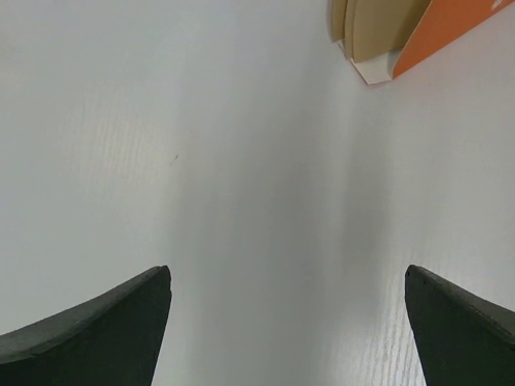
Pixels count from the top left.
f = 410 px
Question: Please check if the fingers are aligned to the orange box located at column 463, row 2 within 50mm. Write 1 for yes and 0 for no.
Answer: 0

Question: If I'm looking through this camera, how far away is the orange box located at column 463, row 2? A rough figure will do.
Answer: 238mm

